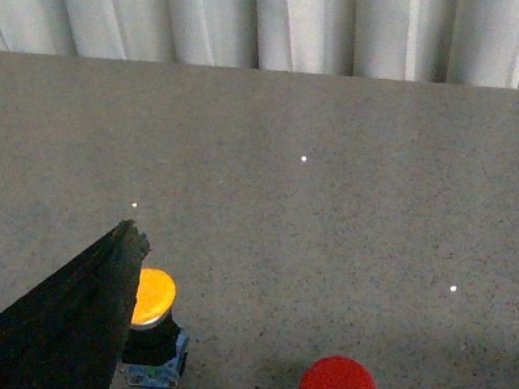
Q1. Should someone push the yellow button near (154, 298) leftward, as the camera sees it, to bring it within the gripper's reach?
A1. no

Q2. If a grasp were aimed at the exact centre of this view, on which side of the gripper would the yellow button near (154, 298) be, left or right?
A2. left

